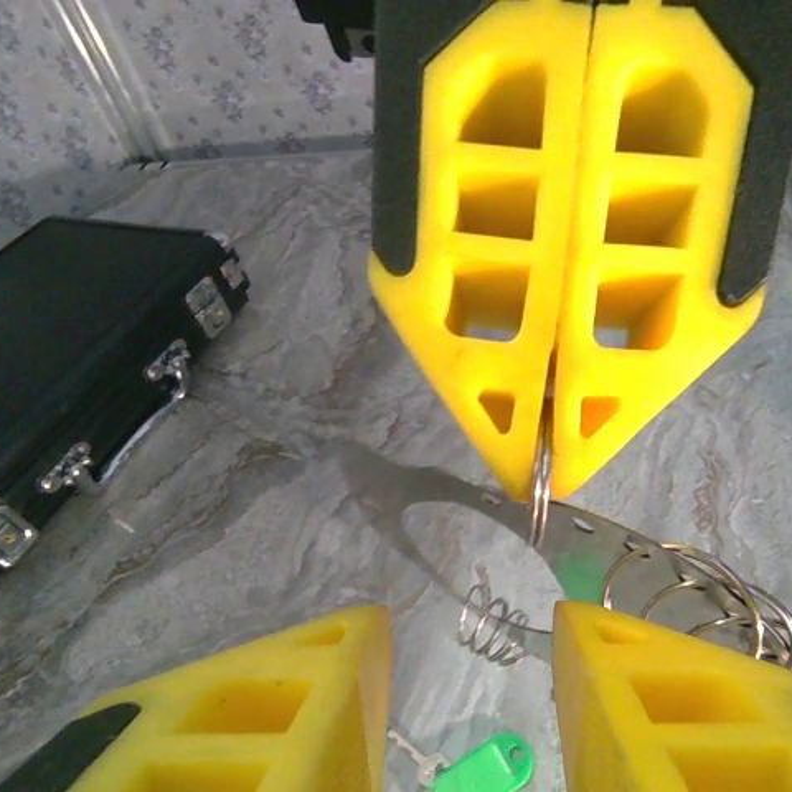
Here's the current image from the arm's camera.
**Question:** wrist view, how much up or down to line the jaws with the green key located at (494,766)? No need to be exact. Don't use digits.
**Answer:** eighteen centimetres down

**Question:** Distance of the green key located at (494,766) from the lens? No need to be exact. Don't use digits.
**Answer:** twenty-seven centimetres

**Question:** Which way is the green key located at (494,766), left or right of the gripper jaws?
**Answer:** right

